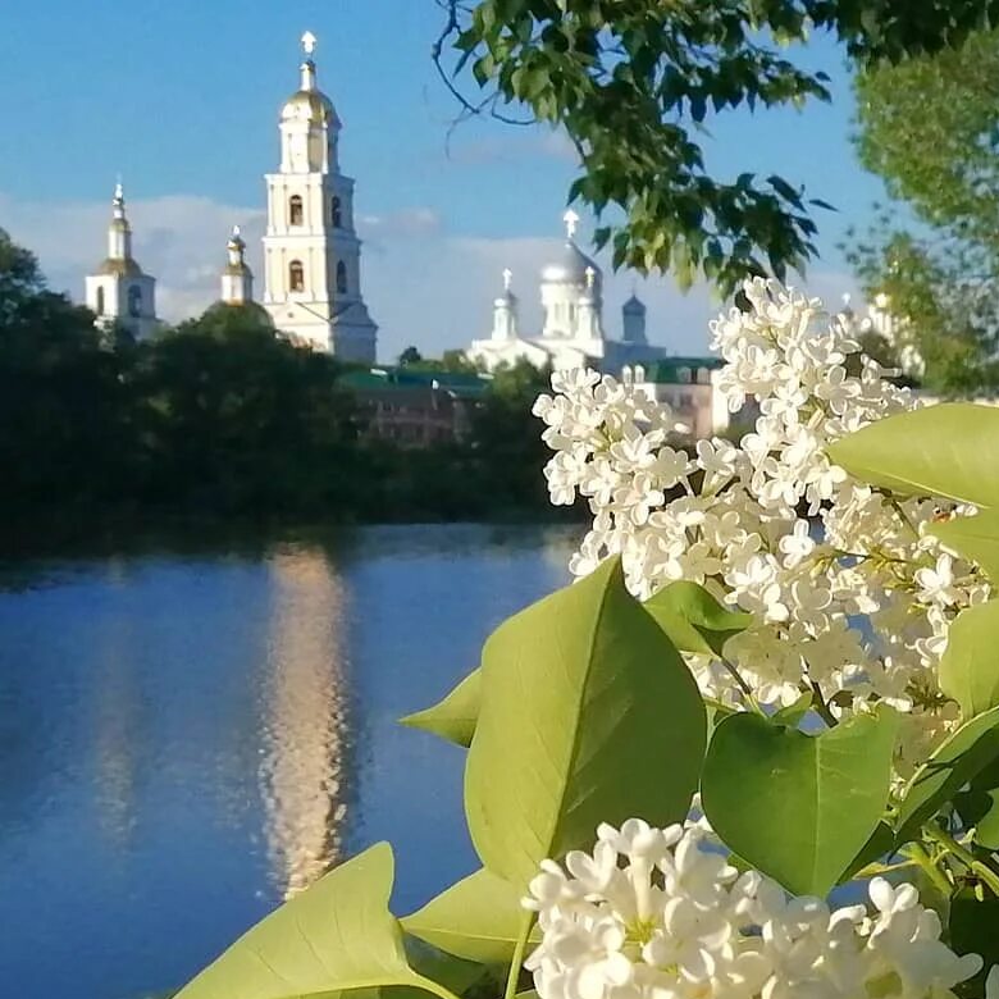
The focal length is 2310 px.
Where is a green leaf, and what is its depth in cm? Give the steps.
Pixel: (580, 726)
Edges: (516, 884), (619, 560)
Apparent span = sqrt((619 - 516)^2 + (884 - 560)^2) = 340 px
True span: about 8.5 cm
Distance = focal length * true span / apparent span = 2310 * 8.5 / 340 = 57.8 cm
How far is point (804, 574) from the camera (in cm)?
60.4
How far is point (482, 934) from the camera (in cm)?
58.7
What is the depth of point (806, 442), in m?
0.606
